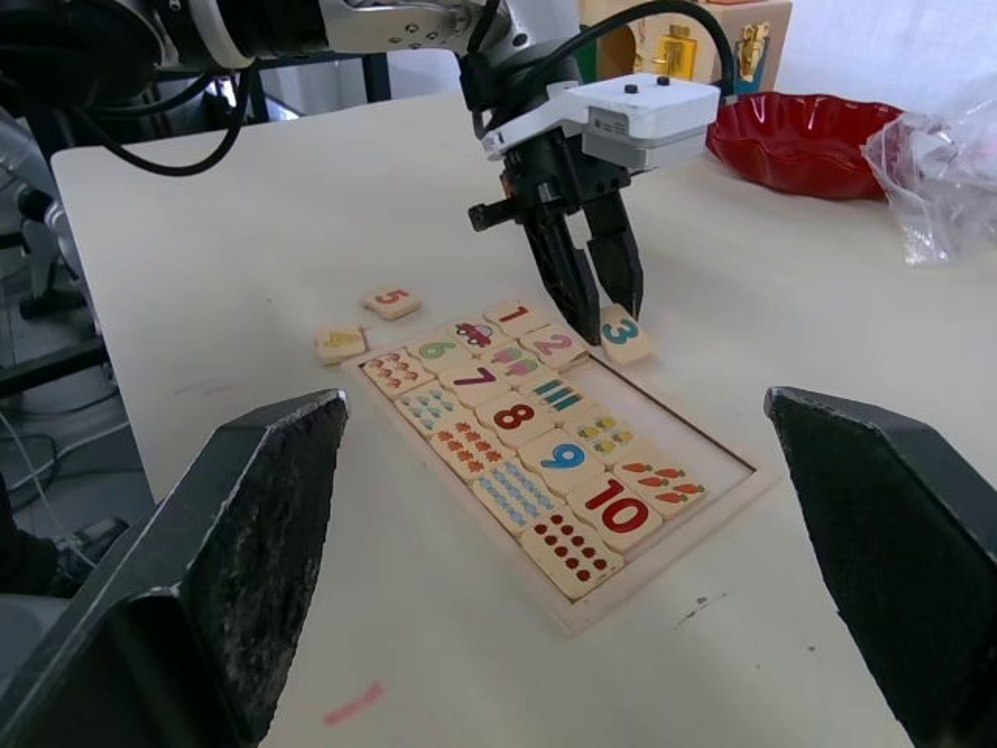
Real-world size, the puzzle board at (552,458) vs the tile: the larger one is the puzzle board.
the location of the tile at (603,502) relative to the puzzle board at (552,458), in camera left/right, up/down, forward/back: 21 mm to the right, 16 mm down and 21 mm back
